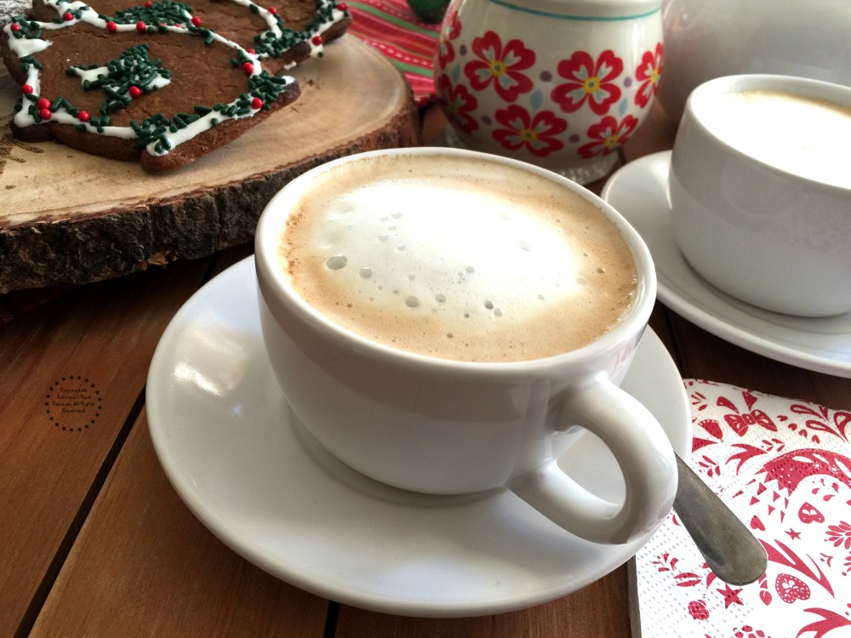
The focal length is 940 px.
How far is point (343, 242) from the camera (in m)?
0.262
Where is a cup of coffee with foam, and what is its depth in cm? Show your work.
Position in the image: (463, 328)
Edges: (272, 199), (674, 475)
Span in the image = √((674 - 272)² + (475 - 199)²) = 488 px
Real span ≈ 12.8 cm
Distance from the camera = focal length · real span / span in the image = 940 · 12.8 / 488 = 24.7 cm
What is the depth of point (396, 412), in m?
0.233
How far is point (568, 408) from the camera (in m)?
0.234
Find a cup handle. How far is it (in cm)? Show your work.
Position in the image: (631, 457)
Edges: (588, 538), (627, 394)
Span in the image = √((627 - 588)² + (538 - 394)²) = 149 px
Real span ≈ 3.7 cm
Distance from the camera = focal length · real span / span in the image = 940 · 3.7 / 149 = 23.3 cm
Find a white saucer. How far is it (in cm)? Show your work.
Position in the image: (351, 509)
Edges: (146, 407), (619, 564)
Span in the image = √((619 - 146)² + (564 - 407)²) = 498 px
Real span ≈ 13.4 cm
Distance from the camera = focal length · real span / span in the image = 940 · 13.4 / 498 = 25.3 cm
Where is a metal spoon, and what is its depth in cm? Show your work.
Position in the image: (718, 531)
Edges: (677, 454), (754, 580)
Span in the image = √((754 - 677)² + (580 - 454)²) = 148 px
Real span ≈ 4.0 cm
Distance from the camera = focal length · real span / span in the image = 940 · 4.0 / 148 = 25.4 cm
